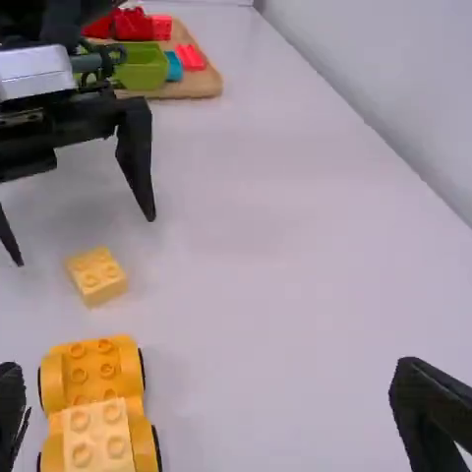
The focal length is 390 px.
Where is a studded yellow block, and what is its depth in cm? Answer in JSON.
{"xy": [95, 272], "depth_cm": 27.8}
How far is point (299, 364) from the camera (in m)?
0.275
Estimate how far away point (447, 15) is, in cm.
43.4
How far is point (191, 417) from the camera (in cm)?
24.0
